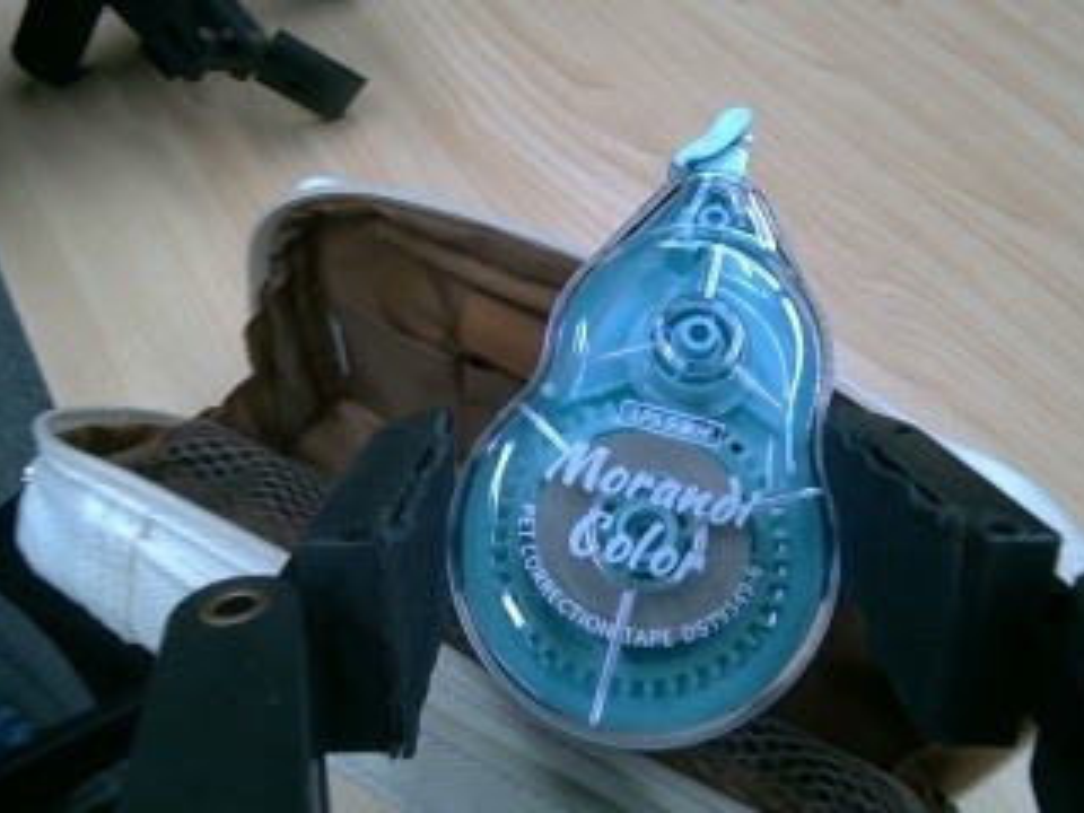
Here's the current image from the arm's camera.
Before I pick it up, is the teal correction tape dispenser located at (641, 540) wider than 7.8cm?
No.
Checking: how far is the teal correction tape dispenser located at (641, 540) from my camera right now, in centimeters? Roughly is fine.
Roughly 8cm.
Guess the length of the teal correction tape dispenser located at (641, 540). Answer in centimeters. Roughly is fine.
Around 6cm long.
